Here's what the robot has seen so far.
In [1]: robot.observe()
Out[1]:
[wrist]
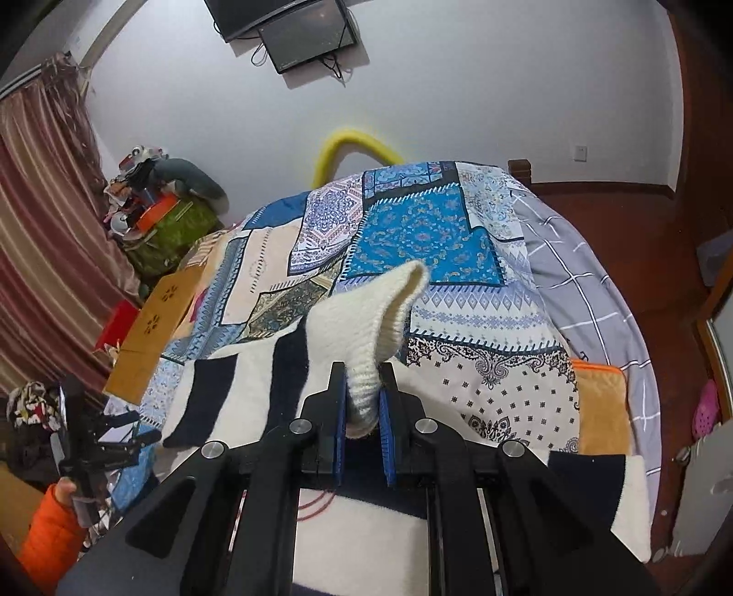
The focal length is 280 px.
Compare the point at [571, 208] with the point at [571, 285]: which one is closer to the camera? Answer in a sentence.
The nearer one is the point at [571, 285].

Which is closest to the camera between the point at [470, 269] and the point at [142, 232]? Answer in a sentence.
The point at [470, 269] is nearer the lens.

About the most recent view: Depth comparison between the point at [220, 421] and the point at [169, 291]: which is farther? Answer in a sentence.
The point at [169, 291] is the more distant one.

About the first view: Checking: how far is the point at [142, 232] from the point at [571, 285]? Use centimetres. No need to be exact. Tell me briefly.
About 191 cm apart.

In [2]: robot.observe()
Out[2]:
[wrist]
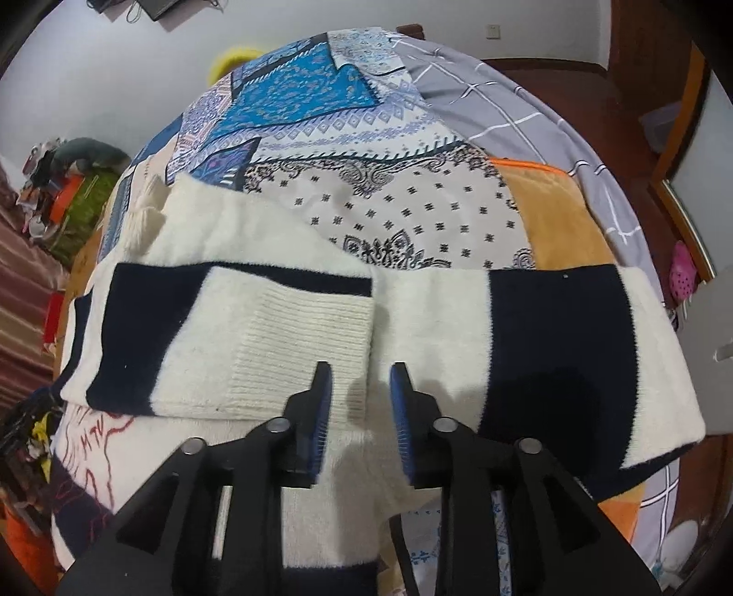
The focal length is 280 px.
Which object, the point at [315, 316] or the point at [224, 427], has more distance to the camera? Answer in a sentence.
The point at [315, 316] is further away.

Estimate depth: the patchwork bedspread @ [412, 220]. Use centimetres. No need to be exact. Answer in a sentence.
The depth is 21 cm.

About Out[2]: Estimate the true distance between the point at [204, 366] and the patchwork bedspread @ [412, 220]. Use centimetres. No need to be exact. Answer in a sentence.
My estimate is 17 cm.

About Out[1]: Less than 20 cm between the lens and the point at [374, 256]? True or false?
false

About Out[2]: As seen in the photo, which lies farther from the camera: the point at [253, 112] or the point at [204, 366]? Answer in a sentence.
The point at [253, 112] is more distant.

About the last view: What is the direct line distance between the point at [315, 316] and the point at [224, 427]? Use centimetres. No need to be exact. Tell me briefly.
8 cm or so.

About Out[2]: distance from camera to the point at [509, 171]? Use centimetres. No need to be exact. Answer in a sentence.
The camera is 21 cm from the point at [509, 171].

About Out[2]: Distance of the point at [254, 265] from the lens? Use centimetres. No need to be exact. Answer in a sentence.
The camera is 19 cm from the point at [254, 265].

